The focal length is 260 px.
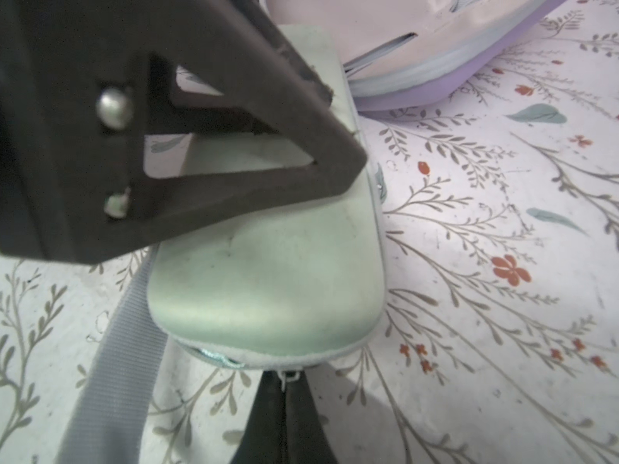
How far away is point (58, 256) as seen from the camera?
0.050 m

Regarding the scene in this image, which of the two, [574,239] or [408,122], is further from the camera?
[408,122]

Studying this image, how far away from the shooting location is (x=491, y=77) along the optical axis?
20.1 cm

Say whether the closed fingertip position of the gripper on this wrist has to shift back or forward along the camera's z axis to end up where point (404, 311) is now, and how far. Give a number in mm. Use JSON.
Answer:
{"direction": "forward", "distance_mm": 19}

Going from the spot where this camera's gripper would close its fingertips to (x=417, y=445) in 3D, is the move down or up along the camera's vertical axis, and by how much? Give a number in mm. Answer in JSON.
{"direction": "down", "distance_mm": 18}

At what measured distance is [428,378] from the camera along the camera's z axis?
4.05 inches

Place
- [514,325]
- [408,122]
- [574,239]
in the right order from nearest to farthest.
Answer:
[514,325] → [574,239] → [408,122]

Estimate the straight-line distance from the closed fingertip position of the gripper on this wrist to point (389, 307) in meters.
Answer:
0.051

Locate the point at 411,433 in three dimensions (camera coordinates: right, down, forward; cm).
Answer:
(3.4, 6.4, 9.4)

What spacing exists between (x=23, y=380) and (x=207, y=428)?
8.1 cm

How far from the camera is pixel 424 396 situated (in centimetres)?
10.0

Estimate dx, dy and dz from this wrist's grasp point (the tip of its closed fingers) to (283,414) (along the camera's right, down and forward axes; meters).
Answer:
(0.001, 0.000, -0.020)

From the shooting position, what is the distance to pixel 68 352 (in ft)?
0.332

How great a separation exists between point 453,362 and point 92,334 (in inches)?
5.88

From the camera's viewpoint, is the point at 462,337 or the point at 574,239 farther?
the point at 574,239

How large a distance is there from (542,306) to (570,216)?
2.06 inches

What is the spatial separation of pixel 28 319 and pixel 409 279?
6.91 inches

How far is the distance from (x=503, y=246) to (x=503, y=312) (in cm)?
3.1

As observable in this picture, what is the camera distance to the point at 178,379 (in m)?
0.098

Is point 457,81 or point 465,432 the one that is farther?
point 457,81

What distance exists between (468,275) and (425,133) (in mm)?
88

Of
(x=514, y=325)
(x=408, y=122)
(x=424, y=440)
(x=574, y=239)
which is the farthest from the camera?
(x=408, y=122)

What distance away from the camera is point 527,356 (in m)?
0.108

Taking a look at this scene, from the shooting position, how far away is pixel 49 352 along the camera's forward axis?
101mm

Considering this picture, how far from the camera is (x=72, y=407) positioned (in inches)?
3.62

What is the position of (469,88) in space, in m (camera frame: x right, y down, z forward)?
(0.112, -0.095, 0.194)

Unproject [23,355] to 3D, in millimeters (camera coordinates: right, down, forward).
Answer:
(-123, 50, 100)
